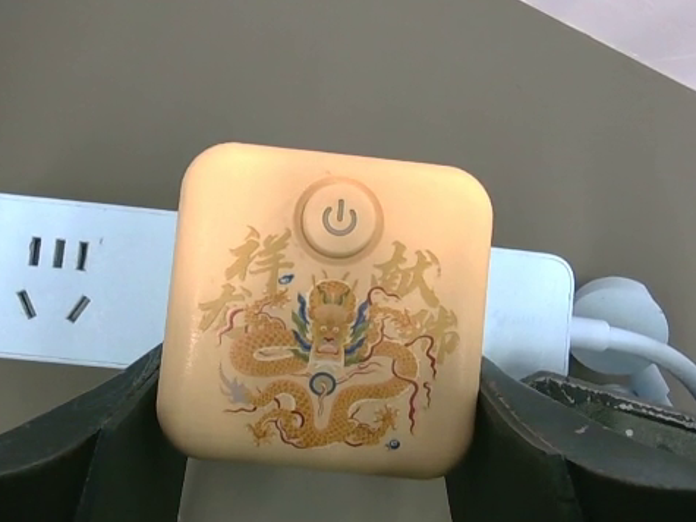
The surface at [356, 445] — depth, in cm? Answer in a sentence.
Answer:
It's about 9.5 centimeters away.
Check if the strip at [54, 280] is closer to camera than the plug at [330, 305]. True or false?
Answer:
false
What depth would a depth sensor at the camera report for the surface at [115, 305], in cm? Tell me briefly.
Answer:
14.5 centimeters.
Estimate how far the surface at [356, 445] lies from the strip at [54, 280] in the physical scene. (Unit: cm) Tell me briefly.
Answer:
Estimated: 9.5 centimeters.
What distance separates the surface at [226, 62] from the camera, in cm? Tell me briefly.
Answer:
22.1 centimeters.
